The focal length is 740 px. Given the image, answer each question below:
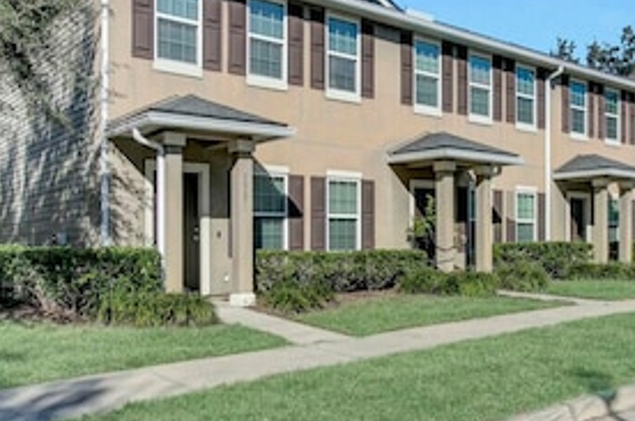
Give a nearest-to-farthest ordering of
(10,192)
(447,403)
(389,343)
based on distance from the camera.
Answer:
1. (447,403)
2. (389,343)
3. (10,192)

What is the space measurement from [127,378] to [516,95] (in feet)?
51.2

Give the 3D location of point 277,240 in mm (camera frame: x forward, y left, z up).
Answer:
(14951, 784, -618)

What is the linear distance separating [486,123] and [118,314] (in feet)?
38.6

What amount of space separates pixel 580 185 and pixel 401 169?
7.57 meters

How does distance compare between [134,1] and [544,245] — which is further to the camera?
[544,245]

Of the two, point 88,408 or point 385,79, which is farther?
point 385,79

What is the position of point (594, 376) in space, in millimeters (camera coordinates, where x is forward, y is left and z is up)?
(6857, -2686, -1602)

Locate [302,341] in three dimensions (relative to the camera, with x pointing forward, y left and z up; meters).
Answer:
(9.61, 0.18, -1.72)

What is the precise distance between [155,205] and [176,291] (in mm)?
2162

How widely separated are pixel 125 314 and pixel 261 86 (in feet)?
19.5

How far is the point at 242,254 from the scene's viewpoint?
522 inches

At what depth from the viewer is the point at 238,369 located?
7772 mm

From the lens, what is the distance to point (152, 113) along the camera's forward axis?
478 inches

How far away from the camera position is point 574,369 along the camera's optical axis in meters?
7.22

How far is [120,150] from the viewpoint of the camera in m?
13.5

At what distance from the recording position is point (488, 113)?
19395mm

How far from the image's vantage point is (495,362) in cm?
768

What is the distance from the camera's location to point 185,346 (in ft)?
29.6

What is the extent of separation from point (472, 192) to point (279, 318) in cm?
876

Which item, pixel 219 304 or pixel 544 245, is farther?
pixel 544 245

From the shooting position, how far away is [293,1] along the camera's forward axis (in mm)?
15596

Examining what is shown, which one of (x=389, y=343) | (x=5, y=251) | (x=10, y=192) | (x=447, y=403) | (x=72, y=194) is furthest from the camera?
(x=10, y=192)
